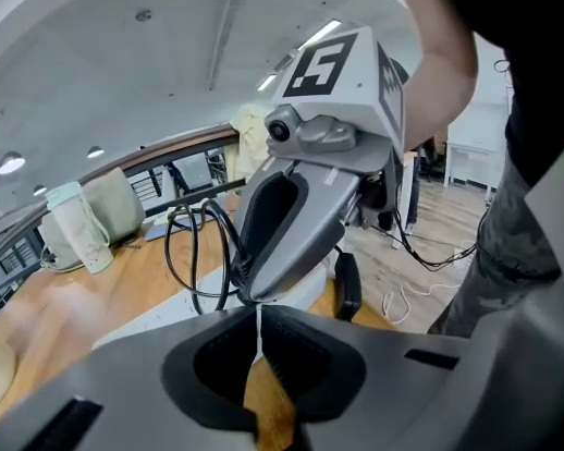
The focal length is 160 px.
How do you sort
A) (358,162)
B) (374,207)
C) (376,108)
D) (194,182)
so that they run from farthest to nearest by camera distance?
(194,182) > (374,207) > (358,162) > (376,108)

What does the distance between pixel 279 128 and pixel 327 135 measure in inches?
1.52

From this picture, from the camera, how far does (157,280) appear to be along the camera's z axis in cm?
19.1

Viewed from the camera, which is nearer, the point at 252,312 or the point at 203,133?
the point at 252,312

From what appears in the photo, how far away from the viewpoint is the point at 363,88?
7.9 cm

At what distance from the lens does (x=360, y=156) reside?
0.104 metres

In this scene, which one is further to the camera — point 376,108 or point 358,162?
point 358,162

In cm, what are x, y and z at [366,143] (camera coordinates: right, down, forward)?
(6.1, -5.8, 10.4)

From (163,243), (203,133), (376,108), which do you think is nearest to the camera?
(376,108)

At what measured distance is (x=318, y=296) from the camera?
146 mm

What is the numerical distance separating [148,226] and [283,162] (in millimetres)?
461

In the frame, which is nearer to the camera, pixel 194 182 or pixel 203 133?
pixel 203 133

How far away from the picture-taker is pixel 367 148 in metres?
0.103

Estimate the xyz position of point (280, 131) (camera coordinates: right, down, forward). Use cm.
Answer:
(0.0, -7.6, 12.2)

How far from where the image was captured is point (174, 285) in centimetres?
18.0

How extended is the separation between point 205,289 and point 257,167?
1.697 ft

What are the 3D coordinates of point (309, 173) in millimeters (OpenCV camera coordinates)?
(21, -39, 120)

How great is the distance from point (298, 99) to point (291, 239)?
0.107m

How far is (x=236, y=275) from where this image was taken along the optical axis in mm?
119

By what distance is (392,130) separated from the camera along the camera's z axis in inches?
3.77

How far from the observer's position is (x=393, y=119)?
0.094 m

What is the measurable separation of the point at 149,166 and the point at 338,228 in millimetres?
655
